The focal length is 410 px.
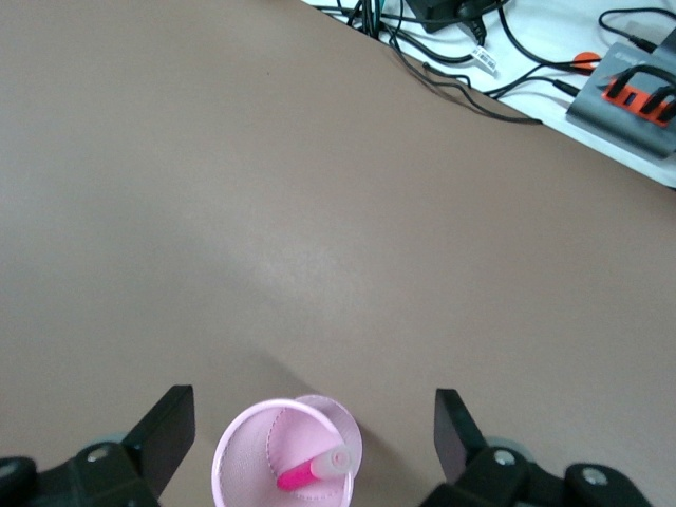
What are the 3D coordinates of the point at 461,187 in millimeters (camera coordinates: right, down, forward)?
(110, -65, 377)

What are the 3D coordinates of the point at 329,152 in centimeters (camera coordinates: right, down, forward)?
(-1.2, -10.4, 40.4)

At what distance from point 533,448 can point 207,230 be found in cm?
34.3

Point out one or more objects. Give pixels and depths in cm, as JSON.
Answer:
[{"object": "pink marker", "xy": [312, 471], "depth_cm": 25.2}, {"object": "pale pink cup", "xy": [245, 465], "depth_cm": 29.2}, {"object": "grey box", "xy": [623, 100], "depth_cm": 35.2}]

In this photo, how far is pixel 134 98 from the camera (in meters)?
0.455

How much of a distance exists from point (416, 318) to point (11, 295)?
1.344ft

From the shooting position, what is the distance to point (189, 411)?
147 millimetres

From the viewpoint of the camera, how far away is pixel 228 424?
0.355 metres

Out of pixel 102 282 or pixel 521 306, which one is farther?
pixel 102 282

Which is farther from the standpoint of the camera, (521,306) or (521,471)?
(521,306)

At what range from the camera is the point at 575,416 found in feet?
1.041

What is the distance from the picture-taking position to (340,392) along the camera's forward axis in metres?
0.347

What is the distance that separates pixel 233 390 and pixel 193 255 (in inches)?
5.30

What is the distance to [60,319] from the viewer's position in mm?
402

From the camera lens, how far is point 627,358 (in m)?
0.322

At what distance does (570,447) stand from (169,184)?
432mm

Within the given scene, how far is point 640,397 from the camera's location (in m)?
0.314

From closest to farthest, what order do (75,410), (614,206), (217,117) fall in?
(614,206) < (75,410) < (217,117)
